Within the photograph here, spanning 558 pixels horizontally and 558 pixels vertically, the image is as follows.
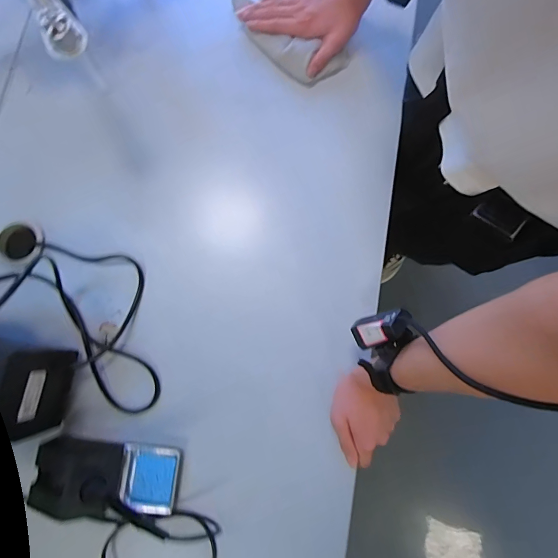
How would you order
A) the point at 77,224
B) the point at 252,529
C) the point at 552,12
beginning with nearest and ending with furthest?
the point at 552,12
the point at 252,529
the point at 77,224

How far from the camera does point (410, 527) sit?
4.301 feet

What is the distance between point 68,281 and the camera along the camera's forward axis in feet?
1.67

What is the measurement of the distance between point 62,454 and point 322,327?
368 mm

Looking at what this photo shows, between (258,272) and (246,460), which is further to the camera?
(258,272)

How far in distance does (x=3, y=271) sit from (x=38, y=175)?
0.463 feet

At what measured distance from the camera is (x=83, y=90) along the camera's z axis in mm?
553

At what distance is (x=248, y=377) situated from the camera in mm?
522

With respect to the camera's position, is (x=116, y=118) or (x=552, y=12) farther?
(x=116, y=118)

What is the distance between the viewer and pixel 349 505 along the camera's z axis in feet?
1.54

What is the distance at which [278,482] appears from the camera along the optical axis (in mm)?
482

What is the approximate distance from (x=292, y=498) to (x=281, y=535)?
1.61 inches

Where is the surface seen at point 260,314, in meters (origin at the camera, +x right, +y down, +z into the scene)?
(-0.027, 0.052, 0.555)

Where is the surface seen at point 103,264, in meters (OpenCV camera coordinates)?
(-0.240, -0.020, 0.516)

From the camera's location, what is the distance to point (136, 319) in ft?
1.67

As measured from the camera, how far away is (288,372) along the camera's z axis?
0.53 m

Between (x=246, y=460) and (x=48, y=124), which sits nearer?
(x=246, y=460)

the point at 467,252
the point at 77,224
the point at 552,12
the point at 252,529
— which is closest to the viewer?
the point at 552,12

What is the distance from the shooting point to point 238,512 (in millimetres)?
463

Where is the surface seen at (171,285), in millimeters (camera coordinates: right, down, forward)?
(-153, 9, 538)

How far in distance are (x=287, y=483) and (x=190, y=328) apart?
0.24 m

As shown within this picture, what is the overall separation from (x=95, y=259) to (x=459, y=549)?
1.28 m

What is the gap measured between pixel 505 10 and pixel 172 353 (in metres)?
0.48
